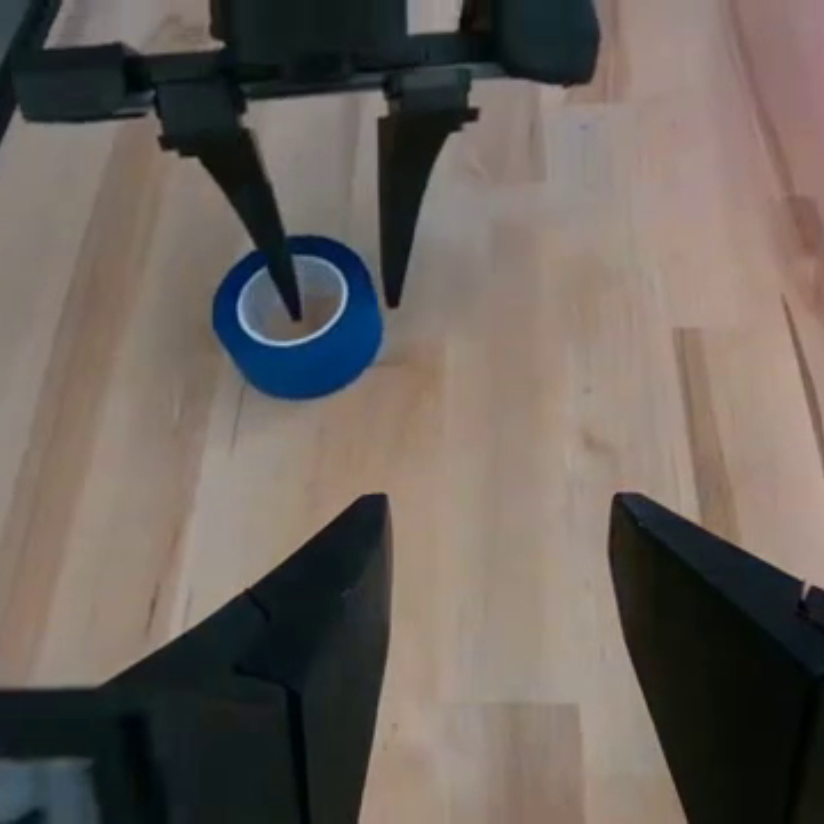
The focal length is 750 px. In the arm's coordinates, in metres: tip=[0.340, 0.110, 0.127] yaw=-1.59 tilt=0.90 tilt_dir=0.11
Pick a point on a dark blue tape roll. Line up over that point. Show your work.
Dark blue tape roll: at (305, 367)
Going straight down, the gripper lands at: (552, 697)
Gap right in the picture ~ -0.080 m
Gap up in the picture ~ 0.110 m
Picture right, in the arm's axes = (cos(yaw), sin(yaw)) = (cos(-1.59), sin(-1.59)) = (-0.019, -1.000)
Picture up, in the arm's axes = (-sin(yaw), cos(yaw)) = (1.000, -0.019)
Move = gap right * picture right + gap up * picture up = -0.080 * (-0.019, -1.000) + 0.110 * (1.000, -0.019) = (0.112, 0.078) m
Target = tip + move = (0.340, 0.110) + (0.112, 0.078) = (0.452, 0.188) m
Distance to move = sqrt(0.112**2 + 0.078**2) = 0.136 m
Lined up already (within 0.02 m)? 0.136 >= 0.02, so no
